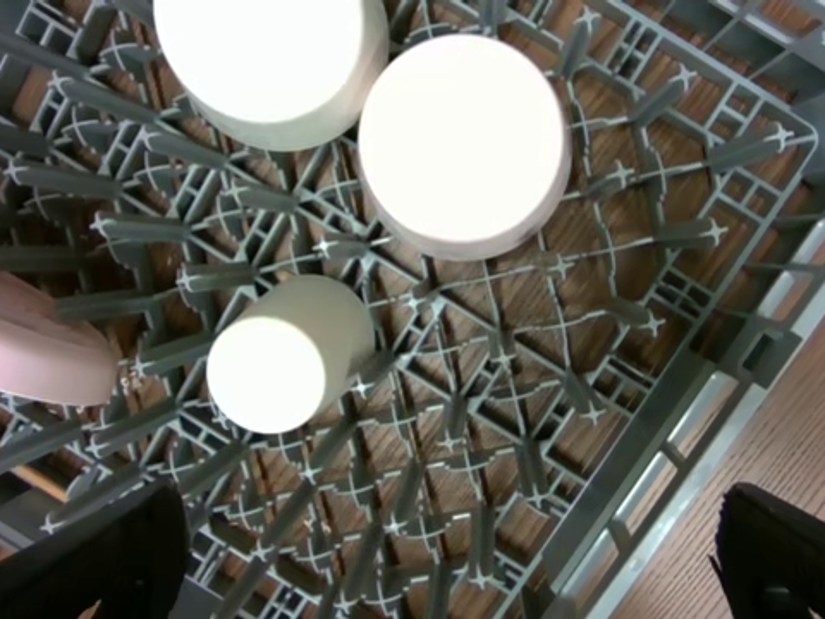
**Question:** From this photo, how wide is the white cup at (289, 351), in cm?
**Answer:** It measures about 5.8cm.

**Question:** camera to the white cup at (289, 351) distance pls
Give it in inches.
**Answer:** 10.1in or so.

